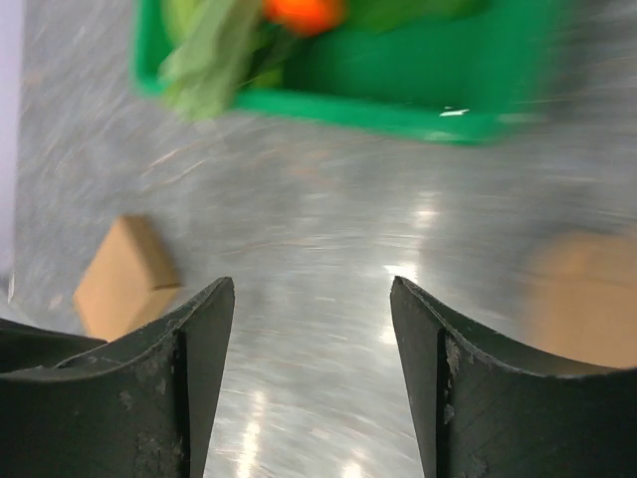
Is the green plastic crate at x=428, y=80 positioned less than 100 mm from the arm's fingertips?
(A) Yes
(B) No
B

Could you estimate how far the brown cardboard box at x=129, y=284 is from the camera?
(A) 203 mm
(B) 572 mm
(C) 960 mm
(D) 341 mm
D

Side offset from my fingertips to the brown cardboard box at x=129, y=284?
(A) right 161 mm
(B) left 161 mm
B

